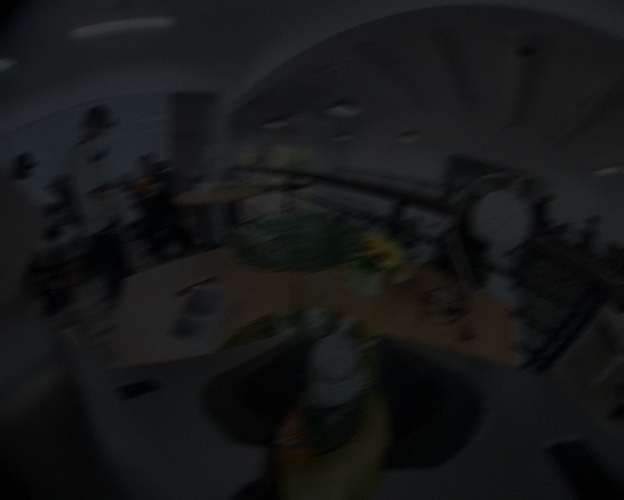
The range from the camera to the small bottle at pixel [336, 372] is 0.10 m.
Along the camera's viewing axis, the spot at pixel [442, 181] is 4.23 m out.
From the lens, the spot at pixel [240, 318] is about 0.41 m away.
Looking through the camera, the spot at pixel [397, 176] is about 4.96 m away.
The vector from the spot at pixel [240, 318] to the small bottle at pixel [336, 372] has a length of 0.38 m.
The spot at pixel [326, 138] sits 5.56 m from the camera.
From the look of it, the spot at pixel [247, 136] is 4.51 m from the camera.
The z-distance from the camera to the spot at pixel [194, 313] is 0.36 m.
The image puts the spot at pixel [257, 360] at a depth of 0.06 m.
